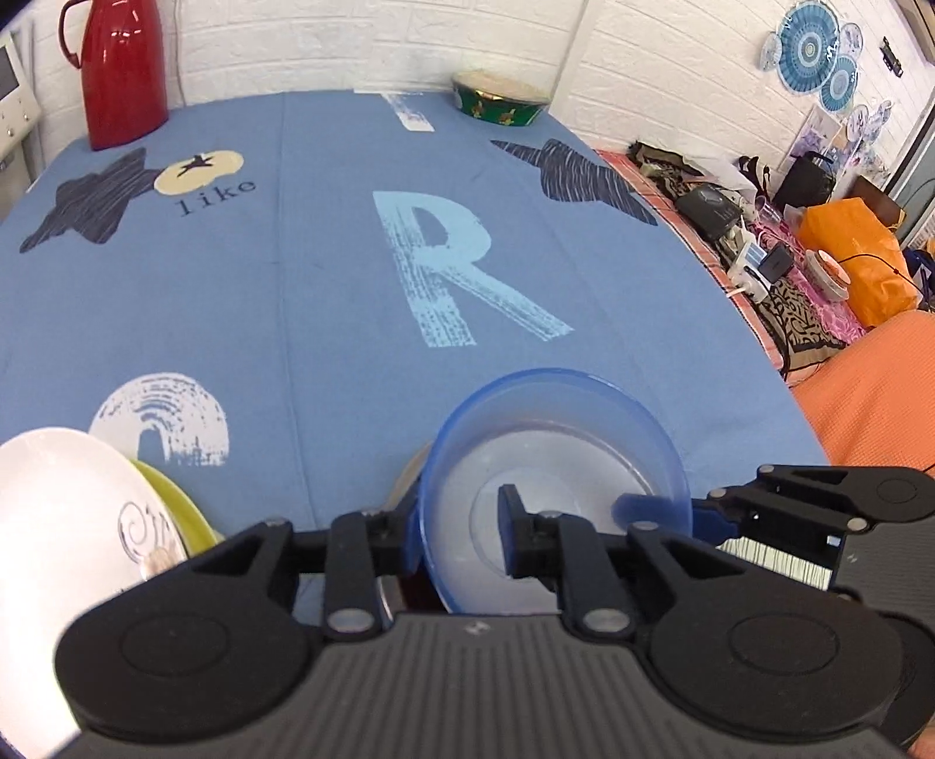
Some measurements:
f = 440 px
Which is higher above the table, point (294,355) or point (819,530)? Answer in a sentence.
It's point (819,530).
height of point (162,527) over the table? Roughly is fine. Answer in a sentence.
Its height is 36 mm.
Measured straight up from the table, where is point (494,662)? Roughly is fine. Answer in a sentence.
It's 160 mm up.
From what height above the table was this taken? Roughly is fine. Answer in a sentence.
It's 219 mm up.
